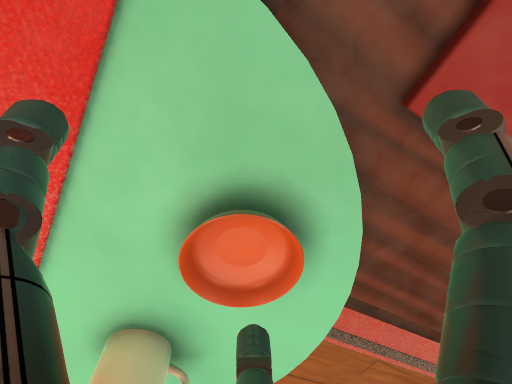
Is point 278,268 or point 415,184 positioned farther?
point 415,184

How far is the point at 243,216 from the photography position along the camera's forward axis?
299 millimetres

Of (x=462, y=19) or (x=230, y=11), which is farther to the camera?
(x=462, y=19)

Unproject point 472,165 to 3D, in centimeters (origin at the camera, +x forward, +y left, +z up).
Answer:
(7.9, -5.4, 0.7)

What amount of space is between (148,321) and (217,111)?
0.993ft

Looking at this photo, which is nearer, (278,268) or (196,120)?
(196,120)

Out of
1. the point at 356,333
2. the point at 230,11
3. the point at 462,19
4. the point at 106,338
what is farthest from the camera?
the point at 356,333

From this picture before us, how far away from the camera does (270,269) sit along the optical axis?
0.37m

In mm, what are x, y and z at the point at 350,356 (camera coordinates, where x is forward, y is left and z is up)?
(1273, -377, -656)

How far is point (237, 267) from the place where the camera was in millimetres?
370

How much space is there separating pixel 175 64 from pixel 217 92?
4.0cm

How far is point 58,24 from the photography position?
0.777ft

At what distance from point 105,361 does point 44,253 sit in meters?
0.15

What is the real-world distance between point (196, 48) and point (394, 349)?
1.34m

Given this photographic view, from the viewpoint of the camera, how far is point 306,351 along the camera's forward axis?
1.546 feet

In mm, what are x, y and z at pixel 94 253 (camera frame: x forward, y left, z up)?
(362, 183, -70)

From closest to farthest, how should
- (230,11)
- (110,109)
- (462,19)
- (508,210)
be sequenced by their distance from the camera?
(508,210) < (230,11) < (110,109) < (462,19)

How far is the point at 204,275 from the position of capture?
1.188 ft

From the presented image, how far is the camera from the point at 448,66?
0.30 meters

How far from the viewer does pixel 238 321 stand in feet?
1.42

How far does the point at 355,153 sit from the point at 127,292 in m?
0.32

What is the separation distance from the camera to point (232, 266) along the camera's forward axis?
1.210ft

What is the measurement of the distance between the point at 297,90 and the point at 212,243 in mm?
182
